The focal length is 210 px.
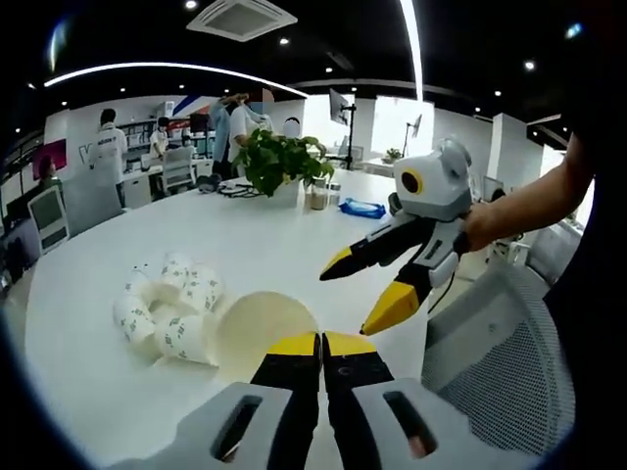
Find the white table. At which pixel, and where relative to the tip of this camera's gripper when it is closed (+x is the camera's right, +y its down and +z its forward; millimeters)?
(246, 230), offset (-214, -62, 472)

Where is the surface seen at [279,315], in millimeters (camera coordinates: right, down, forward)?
(-23, 48, 115)

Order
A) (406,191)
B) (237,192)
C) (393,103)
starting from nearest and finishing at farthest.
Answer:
1. (406,191)
2. (237,192)
3. (393,103)

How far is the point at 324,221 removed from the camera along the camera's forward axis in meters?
0.703

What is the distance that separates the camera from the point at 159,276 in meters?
0.286

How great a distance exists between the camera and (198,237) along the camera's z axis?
0.532 metres

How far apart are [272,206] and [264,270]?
17.03 inches

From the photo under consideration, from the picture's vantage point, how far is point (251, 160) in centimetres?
70.8

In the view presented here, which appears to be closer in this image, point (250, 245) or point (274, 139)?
point (250, 245)

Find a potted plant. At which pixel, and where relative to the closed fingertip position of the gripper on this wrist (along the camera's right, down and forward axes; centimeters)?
(281, 162), offset (-12.7, -30.5, 56.5)

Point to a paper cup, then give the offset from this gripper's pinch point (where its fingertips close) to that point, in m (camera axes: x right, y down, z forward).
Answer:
(263,331), offset (-0.032, 0.009, -0.010)

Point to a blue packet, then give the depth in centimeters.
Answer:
(362,209), 77.6 centimeters

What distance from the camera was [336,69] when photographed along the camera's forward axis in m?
3.802

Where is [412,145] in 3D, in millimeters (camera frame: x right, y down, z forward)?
(2549, -2406, 4814)

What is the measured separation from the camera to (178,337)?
7.34 inches

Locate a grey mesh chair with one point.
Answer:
(500, 362)

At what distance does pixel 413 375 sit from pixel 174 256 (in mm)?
449

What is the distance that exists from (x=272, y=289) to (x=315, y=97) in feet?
20.917

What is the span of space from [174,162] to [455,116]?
20.791ft

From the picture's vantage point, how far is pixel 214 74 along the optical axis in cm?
356.5

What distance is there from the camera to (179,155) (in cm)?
233.6

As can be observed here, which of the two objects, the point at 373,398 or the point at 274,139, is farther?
the point at 274,139
